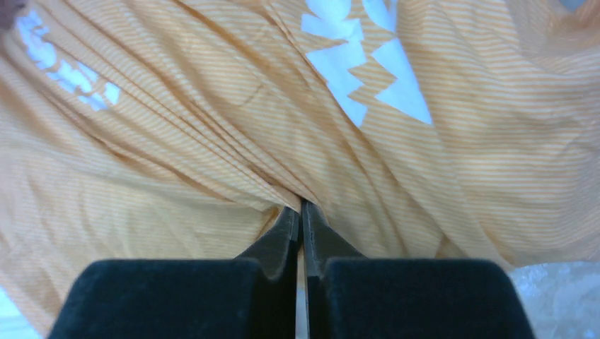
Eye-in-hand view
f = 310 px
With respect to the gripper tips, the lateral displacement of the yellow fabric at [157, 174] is 7.1 cm to the left.
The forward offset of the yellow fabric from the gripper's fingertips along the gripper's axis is 1.1 cm.
